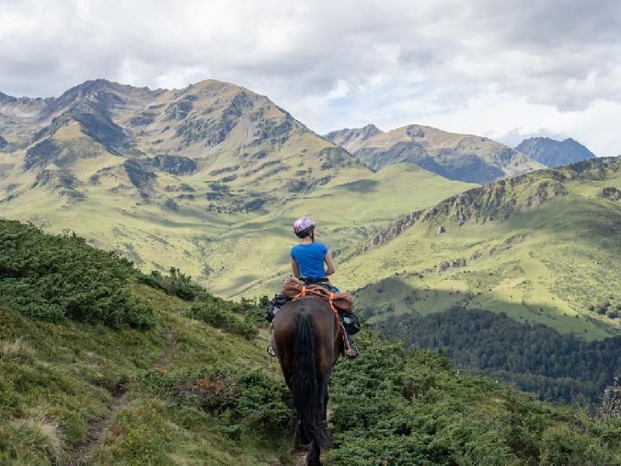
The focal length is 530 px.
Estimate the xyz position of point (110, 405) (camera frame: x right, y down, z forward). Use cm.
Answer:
(-538, 467, 1468)

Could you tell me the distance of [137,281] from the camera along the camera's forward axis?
35.3 m

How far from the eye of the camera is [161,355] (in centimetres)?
2171

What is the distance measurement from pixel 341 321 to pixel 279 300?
5.91ft

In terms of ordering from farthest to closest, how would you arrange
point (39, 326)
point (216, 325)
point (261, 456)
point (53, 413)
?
point (216, 325) > point (39, 326) > point (261, 456) > point (53, 413)

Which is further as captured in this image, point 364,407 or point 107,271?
point 107,271

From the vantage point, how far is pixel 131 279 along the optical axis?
34137 millimetres

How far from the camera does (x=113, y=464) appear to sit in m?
10.8

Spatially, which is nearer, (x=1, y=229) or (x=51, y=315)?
(x=51, y=315)

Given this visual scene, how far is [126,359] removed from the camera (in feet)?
62.4

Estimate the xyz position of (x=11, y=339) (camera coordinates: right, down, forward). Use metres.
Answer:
(-8.35, 2.98, 15.37)

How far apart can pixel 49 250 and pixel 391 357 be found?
16.3 m

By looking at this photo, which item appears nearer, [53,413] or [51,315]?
[53,413]

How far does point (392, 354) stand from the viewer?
28.6m

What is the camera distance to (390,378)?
2152cm

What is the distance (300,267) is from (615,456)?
11382 millimetres

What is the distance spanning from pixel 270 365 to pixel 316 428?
1413 centimetres

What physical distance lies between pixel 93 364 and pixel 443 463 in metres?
11.1

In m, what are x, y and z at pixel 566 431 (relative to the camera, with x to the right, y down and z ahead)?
(8.65, 6.71, 17.35)

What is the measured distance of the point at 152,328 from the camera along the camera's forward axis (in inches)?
921

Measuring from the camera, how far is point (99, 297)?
21.6 meters

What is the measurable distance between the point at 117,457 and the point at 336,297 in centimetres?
623

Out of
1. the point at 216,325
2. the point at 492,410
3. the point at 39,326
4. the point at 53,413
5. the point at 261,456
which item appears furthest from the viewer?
the point at 216,325
